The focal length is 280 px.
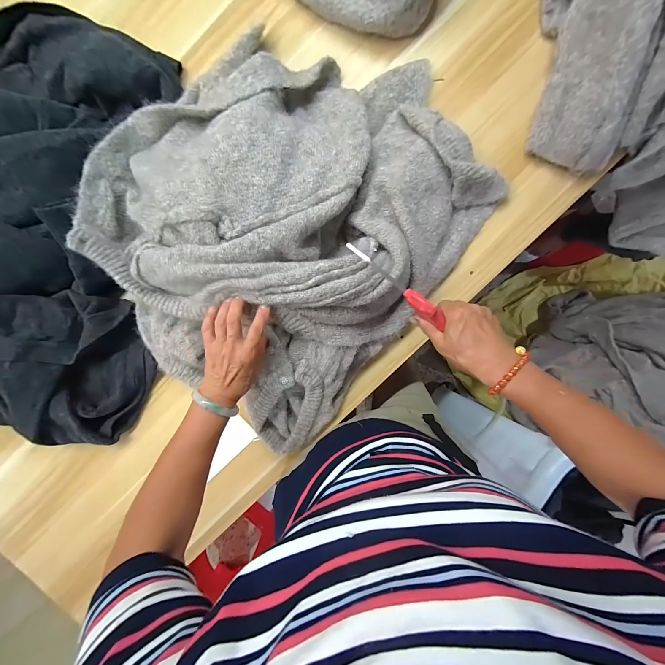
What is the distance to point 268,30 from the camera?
1.640 ft

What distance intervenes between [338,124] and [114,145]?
1.169ft

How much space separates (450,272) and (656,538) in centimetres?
41.1

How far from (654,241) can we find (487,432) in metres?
0.592

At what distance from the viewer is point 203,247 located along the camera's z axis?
15.65 inches

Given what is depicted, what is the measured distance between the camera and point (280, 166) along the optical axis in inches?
16.23

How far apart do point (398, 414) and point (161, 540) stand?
0.414 meters

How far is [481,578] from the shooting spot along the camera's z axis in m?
0.164

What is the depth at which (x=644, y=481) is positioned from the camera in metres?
0.266

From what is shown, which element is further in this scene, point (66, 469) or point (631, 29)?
point (66, 469)

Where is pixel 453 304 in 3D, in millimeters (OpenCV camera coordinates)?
(161, -38, 376)

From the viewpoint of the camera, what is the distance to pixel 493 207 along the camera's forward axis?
1.697 ft

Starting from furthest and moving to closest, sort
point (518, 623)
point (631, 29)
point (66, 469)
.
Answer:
1. point (66, 469)
2. point (631, 29)
3. point (518, 623)

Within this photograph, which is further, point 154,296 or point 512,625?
point 154,296

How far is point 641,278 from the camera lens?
1.110 meters

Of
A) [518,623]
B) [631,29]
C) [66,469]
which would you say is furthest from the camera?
[66,469]

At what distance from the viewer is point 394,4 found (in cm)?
45.2

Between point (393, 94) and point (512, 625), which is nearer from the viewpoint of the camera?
point (512, 625)

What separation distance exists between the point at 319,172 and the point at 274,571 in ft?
1.532

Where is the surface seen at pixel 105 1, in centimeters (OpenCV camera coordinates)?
(-40.6, -59.2, 50.7)

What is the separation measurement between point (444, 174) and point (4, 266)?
0.721 m

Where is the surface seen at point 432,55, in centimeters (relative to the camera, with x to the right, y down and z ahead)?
(17.8, -49.4, 50.4)

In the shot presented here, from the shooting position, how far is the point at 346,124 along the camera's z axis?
1.462ft
